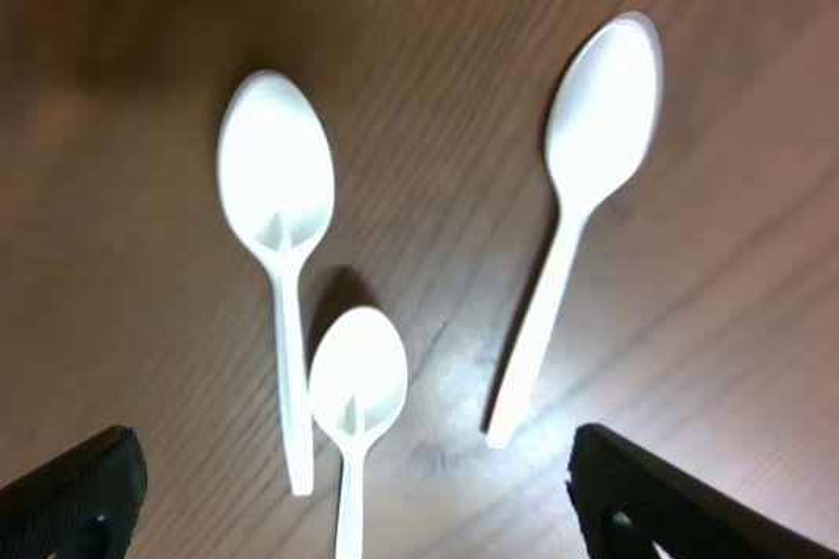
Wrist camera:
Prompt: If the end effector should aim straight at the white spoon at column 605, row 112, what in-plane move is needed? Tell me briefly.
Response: It needs 9 cm to the right and 5 cm up.

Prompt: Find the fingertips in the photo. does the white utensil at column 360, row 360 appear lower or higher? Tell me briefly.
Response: In the photo, the white utensil at column 360, row 360 appears higher than the fingertips.

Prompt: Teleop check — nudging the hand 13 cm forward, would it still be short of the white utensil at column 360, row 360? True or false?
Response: False.

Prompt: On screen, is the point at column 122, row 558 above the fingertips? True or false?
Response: False.

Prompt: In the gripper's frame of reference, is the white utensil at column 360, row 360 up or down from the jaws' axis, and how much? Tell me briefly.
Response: You'd move 4 cm down.

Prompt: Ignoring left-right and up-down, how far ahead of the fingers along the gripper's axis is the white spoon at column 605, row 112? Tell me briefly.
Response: Still 11 cm.

